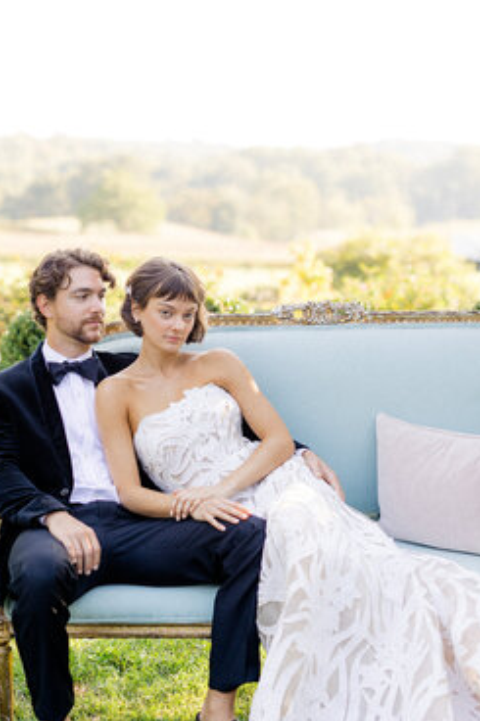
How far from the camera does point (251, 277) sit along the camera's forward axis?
19.4 meters

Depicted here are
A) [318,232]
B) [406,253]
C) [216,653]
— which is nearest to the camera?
[216,653]

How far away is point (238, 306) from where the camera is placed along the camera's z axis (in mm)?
5115

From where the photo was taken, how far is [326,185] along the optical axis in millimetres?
33713

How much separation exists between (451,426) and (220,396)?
0.85m

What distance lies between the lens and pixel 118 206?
3242 cm

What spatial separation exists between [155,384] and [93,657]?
113 centimetres

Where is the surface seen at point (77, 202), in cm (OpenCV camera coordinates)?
(-500, -484, 3287)

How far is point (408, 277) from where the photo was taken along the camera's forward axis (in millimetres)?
9411

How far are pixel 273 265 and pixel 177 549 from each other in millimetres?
21342

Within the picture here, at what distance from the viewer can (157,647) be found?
4.06m

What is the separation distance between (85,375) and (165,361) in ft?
0.84

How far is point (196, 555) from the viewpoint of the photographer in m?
3.04

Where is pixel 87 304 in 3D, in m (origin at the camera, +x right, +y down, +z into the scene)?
(-0.48, -0.17, 3.35)

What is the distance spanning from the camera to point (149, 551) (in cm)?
307

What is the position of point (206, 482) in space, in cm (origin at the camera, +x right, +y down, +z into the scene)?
(-10, 37, 330)

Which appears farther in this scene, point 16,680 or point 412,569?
point 16,680

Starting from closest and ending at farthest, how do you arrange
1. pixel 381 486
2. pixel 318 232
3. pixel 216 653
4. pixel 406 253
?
pixel 216 653 < pixel 381 486 < pixel 406 253 < pixel 318 232

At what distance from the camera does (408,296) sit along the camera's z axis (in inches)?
345

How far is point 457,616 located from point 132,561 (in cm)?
90

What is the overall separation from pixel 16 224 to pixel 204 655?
29.7 metres

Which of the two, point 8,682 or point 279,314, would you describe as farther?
point 279,314
